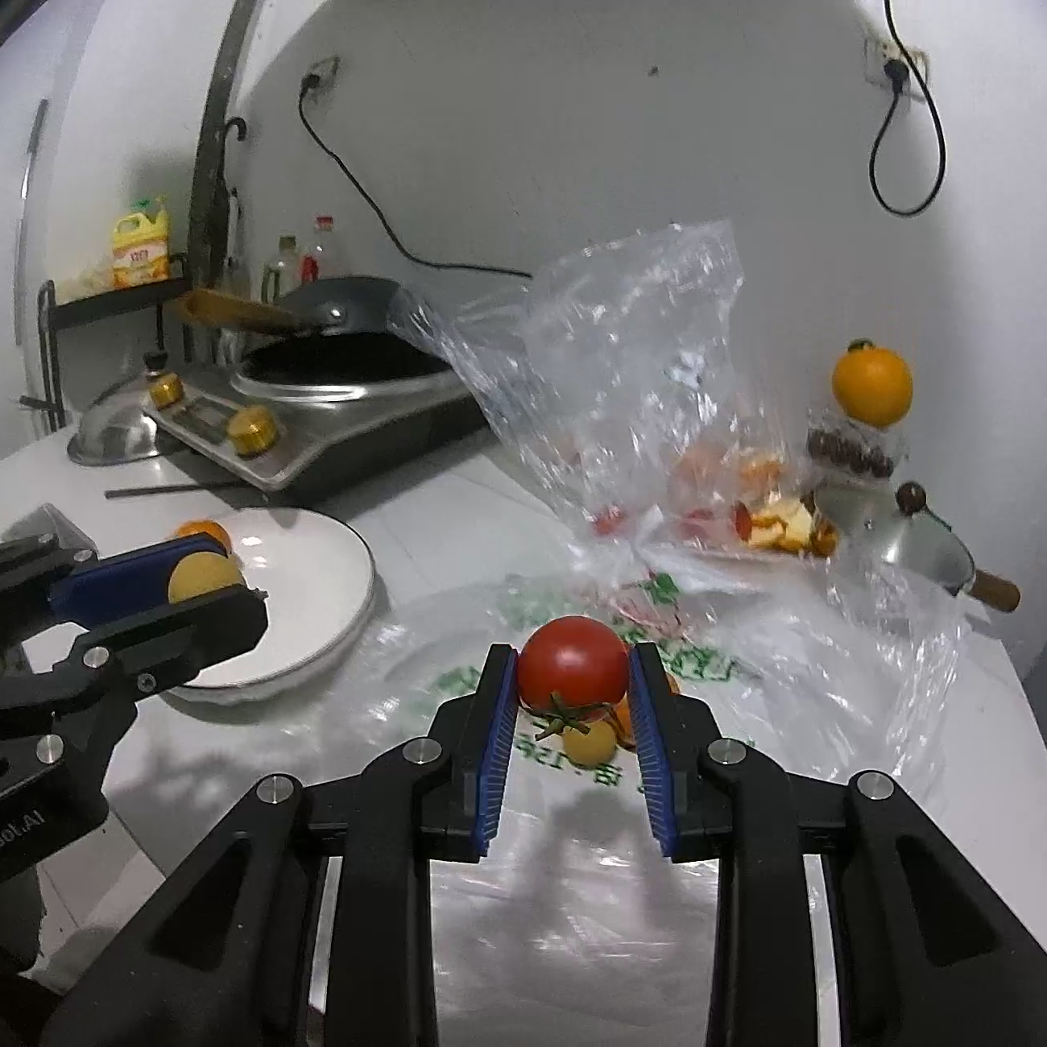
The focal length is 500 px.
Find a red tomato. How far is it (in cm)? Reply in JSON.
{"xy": [571, 670], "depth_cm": 11.1}
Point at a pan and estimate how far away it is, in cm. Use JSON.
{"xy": [898, 528], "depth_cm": 35.3}
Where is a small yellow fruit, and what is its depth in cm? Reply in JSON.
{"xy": [204, 572], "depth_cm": 10.5}
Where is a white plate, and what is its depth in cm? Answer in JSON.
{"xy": [312, 564], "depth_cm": 30.8}
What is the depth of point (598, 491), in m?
0.404
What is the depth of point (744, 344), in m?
0.596
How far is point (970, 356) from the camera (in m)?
0.473
